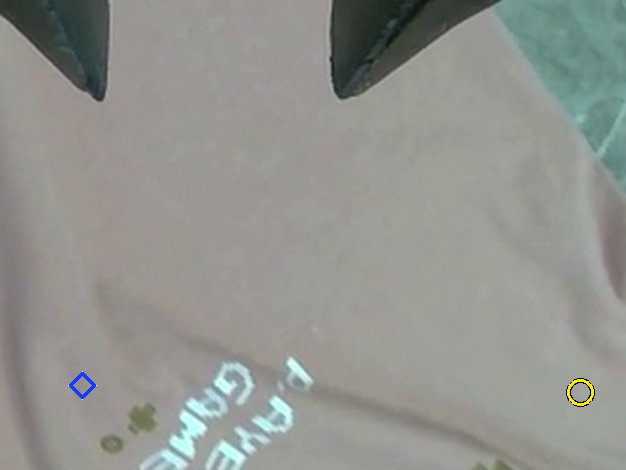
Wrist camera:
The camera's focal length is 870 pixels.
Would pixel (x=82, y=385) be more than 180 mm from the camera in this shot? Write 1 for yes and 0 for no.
1

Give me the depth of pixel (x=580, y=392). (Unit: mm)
388 mm

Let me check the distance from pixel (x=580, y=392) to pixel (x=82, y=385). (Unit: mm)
216 mm

